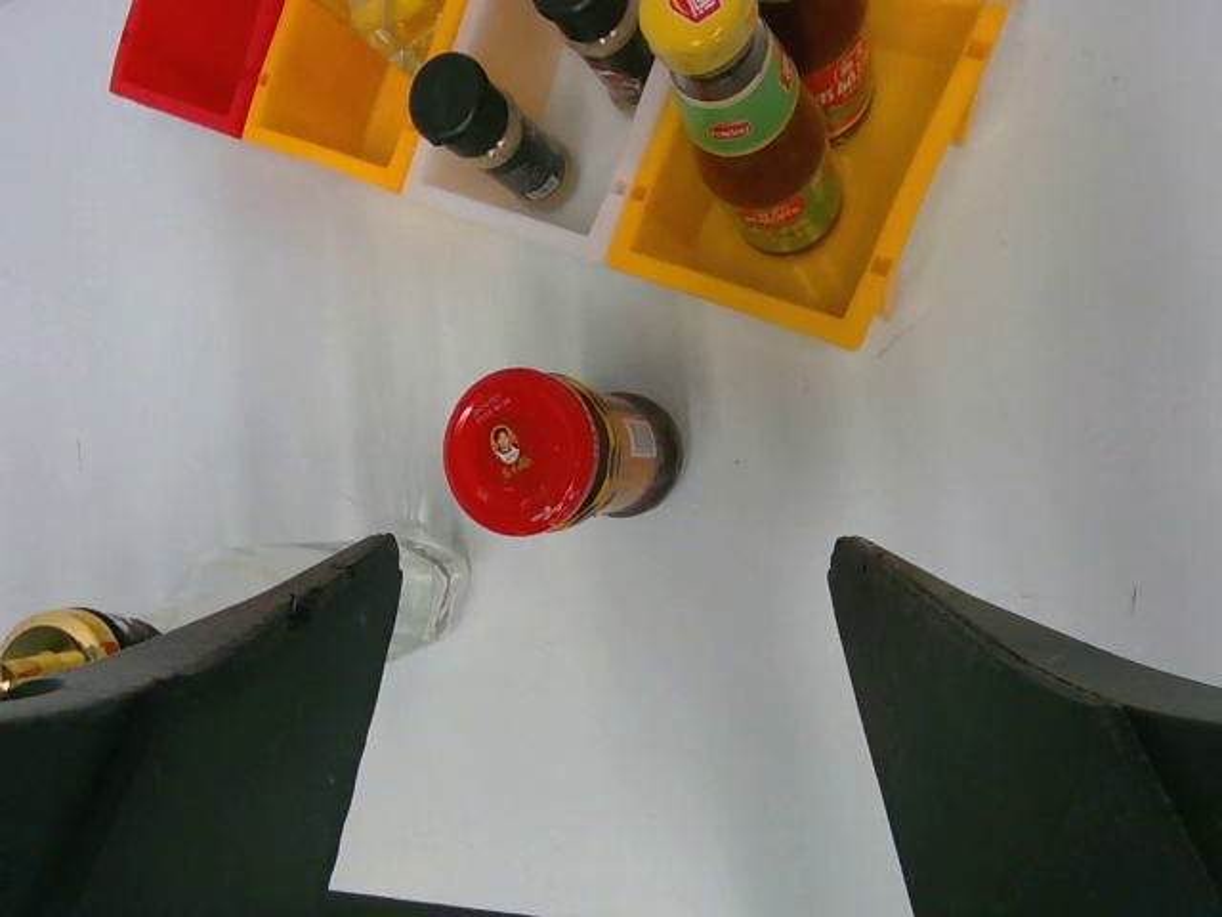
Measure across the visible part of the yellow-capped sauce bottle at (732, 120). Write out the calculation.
Real size ≈ 4.4 cm
Opposite edges: (690, 138), (807, 91)
Apparent size = √((807 − 690)² + (138 − 91)²) = 126 px
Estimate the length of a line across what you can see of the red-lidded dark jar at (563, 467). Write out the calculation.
Real size ≈ 5.7 cm
Opposite edges: (563, 377), (563, 528)
Apparent size = 528 − 377 = 151 px
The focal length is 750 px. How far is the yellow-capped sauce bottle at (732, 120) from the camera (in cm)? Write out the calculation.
Depth = focal length × real size / apparent size = 750 × 4.4 / 126 = 26.2 cm
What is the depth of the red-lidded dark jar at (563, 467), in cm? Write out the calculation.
Depth = focal length × real size / apparent size = 750 × 5.7 / 151 = 28.3 cm
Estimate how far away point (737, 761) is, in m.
0.391
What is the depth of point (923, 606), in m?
0.104
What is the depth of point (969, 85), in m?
0.285
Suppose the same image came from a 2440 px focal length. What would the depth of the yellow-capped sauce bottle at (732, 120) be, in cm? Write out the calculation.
Depth = focal length × real size / apparent size = 2440 × 4.4 / 126 = 85.2 cm
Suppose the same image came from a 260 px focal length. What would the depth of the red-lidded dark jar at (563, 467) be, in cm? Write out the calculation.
Depth = focal length × real size / apparent size = 260 × 5.7 / 151 = 9.8 cm
